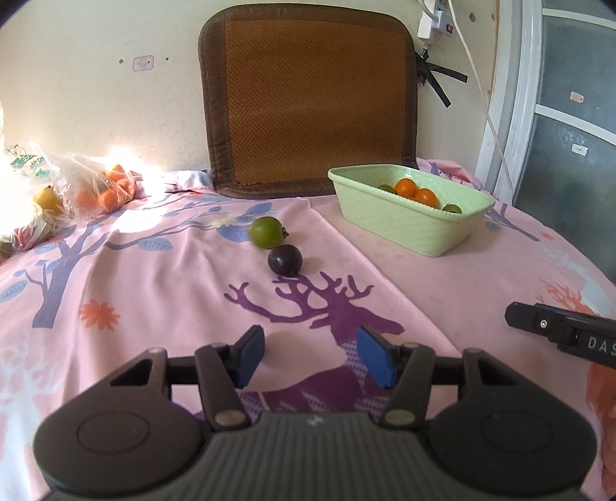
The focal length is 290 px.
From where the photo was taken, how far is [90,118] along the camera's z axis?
304 mm

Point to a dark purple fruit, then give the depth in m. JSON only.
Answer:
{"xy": [285, 260], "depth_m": 0.216}

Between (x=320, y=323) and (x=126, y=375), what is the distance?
0.128m

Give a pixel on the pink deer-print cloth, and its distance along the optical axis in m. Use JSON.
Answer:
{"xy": [154, 308], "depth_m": 0.176}

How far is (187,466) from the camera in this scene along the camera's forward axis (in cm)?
4.2

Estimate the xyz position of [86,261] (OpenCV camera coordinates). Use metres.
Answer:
(-0.202, -0.004, 0.195)

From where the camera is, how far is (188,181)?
393 millimetres

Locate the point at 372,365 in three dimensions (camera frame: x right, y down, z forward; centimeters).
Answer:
(2.6, 4.5, 12.2)

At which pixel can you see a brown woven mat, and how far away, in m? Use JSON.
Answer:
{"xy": [308, 100], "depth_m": 0.411}

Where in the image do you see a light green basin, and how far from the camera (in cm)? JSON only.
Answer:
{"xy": [431, 227], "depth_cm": 24.3}

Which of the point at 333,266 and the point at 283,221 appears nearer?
the point at 333,266

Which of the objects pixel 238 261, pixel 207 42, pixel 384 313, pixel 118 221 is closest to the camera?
pixel 384 313

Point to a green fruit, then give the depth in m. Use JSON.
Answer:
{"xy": [266, 231], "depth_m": 0.247}

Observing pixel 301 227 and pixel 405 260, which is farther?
pixel 301 227

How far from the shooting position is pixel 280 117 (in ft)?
1.357

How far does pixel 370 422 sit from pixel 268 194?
371 millimetres

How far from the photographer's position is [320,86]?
1.330 ft

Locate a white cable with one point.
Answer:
(483, 103)

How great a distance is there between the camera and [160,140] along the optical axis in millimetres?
379

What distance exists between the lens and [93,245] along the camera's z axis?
23.5 centimetres

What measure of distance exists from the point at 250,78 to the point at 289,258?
0.330m

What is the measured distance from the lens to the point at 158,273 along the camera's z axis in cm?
20.8

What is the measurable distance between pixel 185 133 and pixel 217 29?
0.178m
